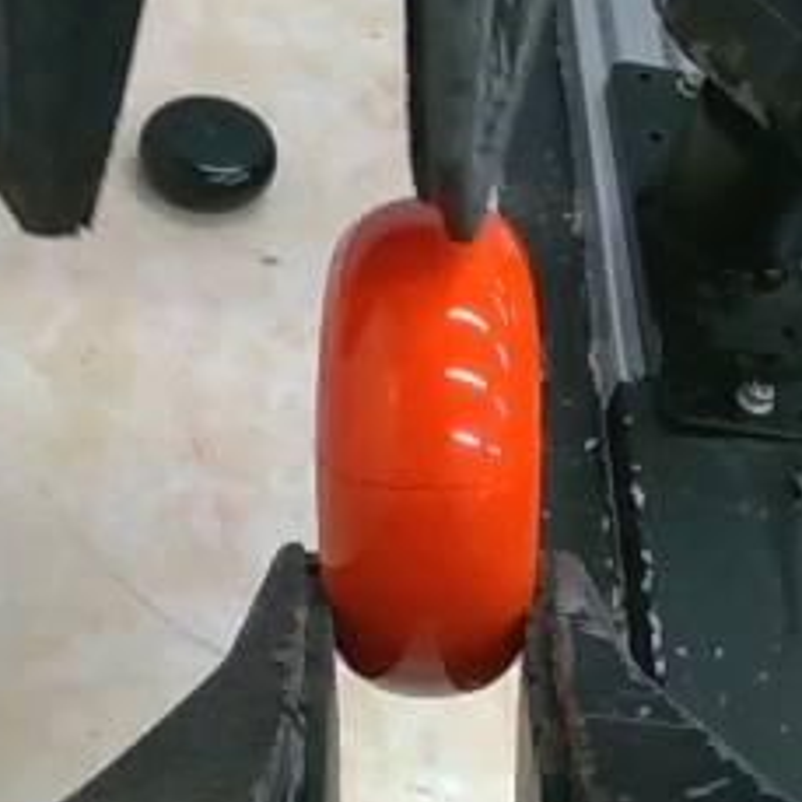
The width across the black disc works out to 4.6 cm.
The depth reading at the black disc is 47.9 cm.
